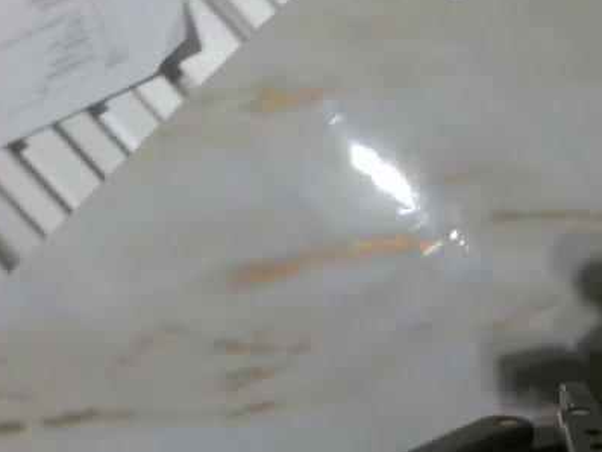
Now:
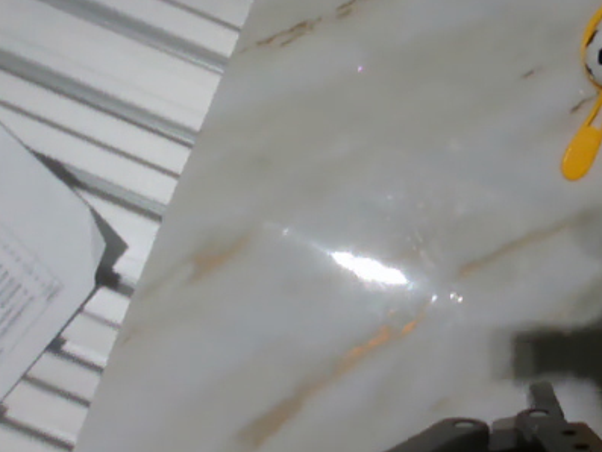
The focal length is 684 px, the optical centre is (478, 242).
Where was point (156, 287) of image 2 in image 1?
[212, 100]
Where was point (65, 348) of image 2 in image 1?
[104, 116]
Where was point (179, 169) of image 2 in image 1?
[281, 1]
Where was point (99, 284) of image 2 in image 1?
[161, 72]
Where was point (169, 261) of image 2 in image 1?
[235, 82]
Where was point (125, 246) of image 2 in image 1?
[199, 49]
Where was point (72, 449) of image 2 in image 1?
[69, 213]
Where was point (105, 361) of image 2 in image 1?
[134, 146]
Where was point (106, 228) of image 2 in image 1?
[191, 24]
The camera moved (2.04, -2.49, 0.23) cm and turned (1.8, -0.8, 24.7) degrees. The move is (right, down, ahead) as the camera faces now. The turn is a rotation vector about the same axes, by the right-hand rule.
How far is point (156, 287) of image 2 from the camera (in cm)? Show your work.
Match in image 1: (212, 100)
Lens distortion: small
Corrected for the turn = (212, 100) rotated by (-1.8, 0.8, -24.7) degrees = (193, 243)
Disparity in y = 243 - 287 = -44 px
Pixels from centre = 243 - 242 = 1 px
Depth = (focal length × move down - pixels from centre × move ahead) / disparity = (684 × (-2.49) - 1 × 0.23) / (-44) = (-1703.16 - 0.23) / (-44) = -1703.39 / (-44) = 38.7 cm
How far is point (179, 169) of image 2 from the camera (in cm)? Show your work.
Match in image 1: (281, 1)
Lens distortion: small
Corrected for the turn = (281, 1) rotated by (-1.8, 0.8, -24.7) degrees = (216, 126)
Disparity in y = 126 - 169 = -43 px
Pixels from centre = 126 - 242 = -116 px
Depth = (focal length × move down - pixels from centre × move ahead) / disparity = (684 × (-2.49) - (-116) × 0.23) / (-43) = (-1703.16 - (-26.68)) / (-43) = -1676.48 / (-43) = 39.0 cm
